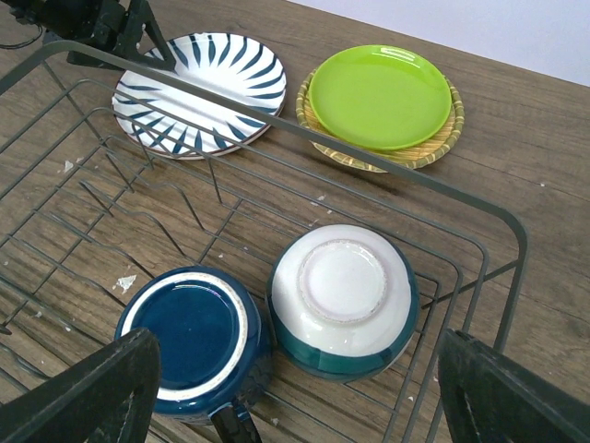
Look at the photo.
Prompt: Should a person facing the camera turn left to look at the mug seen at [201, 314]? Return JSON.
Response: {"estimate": "no"}

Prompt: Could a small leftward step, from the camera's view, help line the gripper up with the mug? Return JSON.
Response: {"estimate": "yes"}

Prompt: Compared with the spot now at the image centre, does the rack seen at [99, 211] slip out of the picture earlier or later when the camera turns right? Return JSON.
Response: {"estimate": "earlier"}

